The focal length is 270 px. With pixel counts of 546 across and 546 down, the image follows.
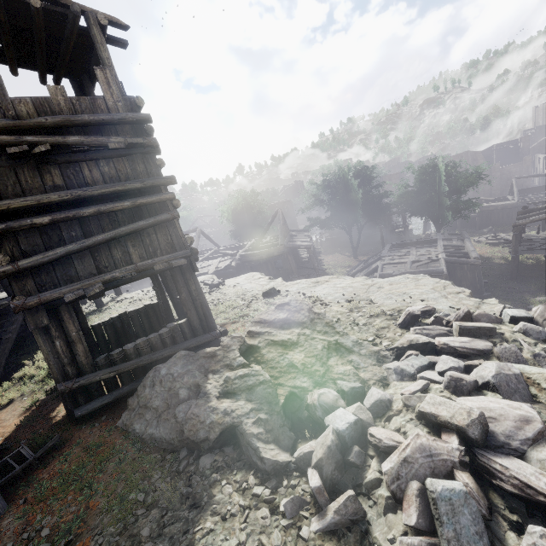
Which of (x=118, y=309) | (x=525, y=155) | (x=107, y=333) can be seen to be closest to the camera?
(x=107, y=333)

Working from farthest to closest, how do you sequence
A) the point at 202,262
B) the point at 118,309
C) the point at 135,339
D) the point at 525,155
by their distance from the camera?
the point at 525,155 → the point at 202,262 → the point at 118,309 → the point at 135,339

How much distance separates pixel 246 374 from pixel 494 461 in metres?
3.59

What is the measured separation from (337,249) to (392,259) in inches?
795

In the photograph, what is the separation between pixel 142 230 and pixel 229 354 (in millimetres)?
3749

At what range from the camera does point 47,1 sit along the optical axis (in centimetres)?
569

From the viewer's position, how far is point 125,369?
21.2ft

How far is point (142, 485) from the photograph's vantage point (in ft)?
13.9

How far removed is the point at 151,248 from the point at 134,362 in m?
2.79

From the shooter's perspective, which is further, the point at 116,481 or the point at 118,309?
the point at 118,309

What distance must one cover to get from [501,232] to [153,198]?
4709 cm

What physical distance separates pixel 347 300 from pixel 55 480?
8.45 metres

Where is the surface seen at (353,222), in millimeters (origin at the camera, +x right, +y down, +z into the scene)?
(10373, -6531, 35125)

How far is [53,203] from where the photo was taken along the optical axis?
18.5ft

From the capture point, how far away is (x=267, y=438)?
4.28 m

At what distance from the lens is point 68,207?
5.87 m

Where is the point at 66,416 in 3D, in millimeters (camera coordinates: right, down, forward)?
(-4832, 3371, 6402)

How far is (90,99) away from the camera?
6.02m

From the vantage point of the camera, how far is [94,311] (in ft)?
50.7

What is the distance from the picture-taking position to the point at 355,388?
4523mm

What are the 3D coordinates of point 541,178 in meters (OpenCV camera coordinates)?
(68.43, -24.04, 69.62)

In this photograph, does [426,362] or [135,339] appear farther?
[135,339]

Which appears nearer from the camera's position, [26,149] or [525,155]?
[26,149]
